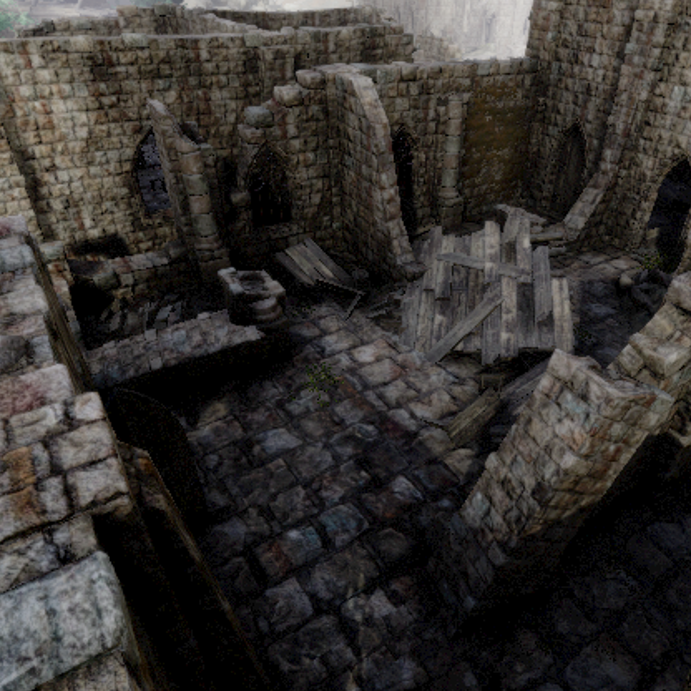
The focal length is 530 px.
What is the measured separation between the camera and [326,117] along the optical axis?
18405 mm

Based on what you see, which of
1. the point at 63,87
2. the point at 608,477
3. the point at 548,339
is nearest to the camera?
the point at 608,477

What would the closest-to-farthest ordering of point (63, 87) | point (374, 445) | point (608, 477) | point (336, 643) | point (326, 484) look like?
point (608, 477), point (336, 643), point (326, 484), point (374, 445), point (63, 87)

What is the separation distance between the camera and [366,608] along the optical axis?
9032 millimetres

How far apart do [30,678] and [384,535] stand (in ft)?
26.5

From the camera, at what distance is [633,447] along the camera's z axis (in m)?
7.66

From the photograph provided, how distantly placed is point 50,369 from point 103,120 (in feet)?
55.0

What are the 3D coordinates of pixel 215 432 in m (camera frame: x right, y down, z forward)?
(-3.00, 2.08, 12.91)

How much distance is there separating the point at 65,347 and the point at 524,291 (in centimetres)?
1228

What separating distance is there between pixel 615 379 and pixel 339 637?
615 centimetres

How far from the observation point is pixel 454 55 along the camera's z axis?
125 ft

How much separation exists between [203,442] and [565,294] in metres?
10.5

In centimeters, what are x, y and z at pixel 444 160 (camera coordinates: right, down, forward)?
(403, -736, 2118)

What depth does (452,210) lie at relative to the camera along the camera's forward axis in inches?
869

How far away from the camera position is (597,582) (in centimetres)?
913

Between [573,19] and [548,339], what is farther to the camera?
[573,19]

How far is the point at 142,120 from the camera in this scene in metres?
19.4

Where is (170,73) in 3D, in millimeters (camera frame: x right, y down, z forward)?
(-5801, -9174, 19275)

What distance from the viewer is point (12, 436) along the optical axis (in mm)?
4252

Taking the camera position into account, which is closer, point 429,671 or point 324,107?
point 429,671

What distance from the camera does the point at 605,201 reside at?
20.0m

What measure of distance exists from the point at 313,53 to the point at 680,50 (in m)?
13.1

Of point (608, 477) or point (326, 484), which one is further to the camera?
point (326, 484)
